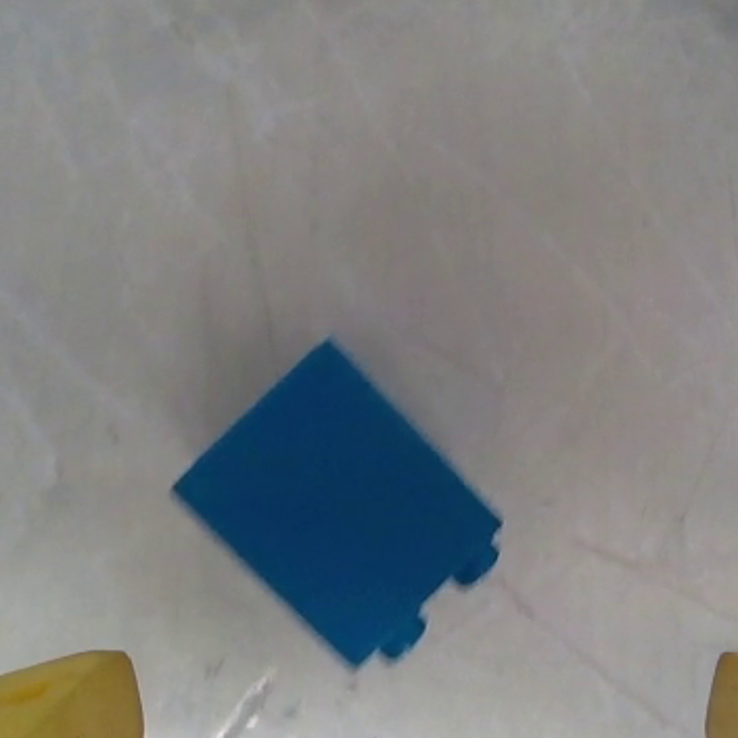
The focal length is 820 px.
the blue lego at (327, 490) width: 1.5 in
